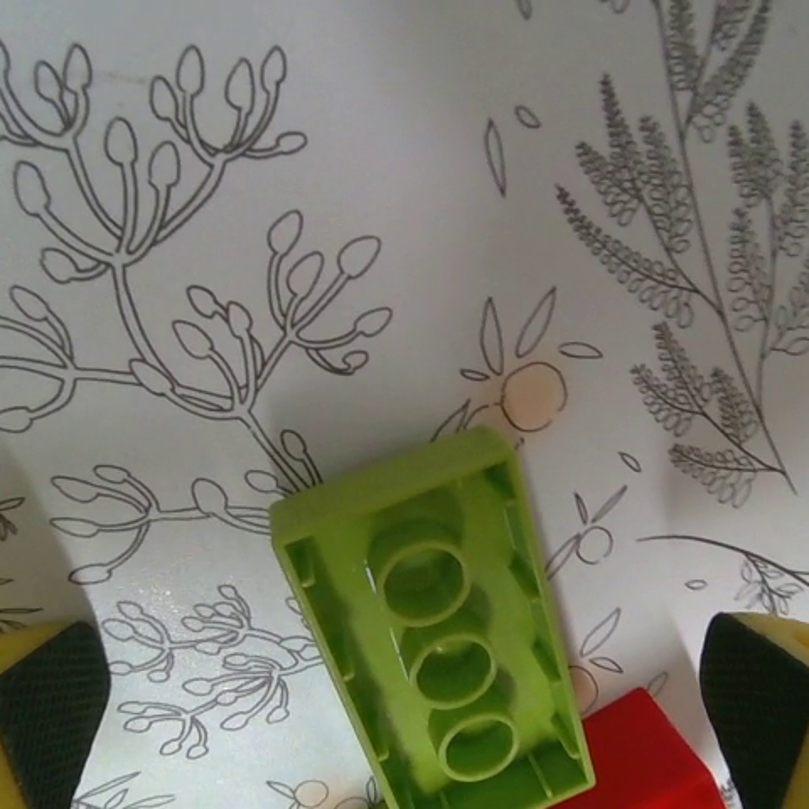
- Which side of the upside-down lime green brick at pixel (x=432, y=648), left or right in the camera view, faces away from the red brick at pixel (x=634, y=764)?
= left
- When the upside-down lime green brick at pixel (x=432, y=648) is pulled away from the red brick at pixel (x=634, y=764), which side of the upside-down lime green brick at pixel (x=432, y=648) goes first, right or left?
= left
